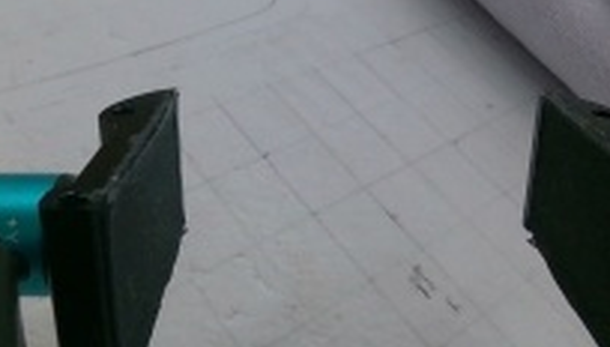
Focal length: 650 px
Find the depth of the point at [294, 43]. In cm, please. 23.1 centimeters.
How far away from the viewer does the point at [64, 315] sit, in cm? 7.4 centimeters.
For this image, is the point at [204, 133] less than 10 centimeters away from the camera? no
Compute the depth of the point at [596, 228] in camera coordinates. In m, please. Somewhere near 0.088 meters.
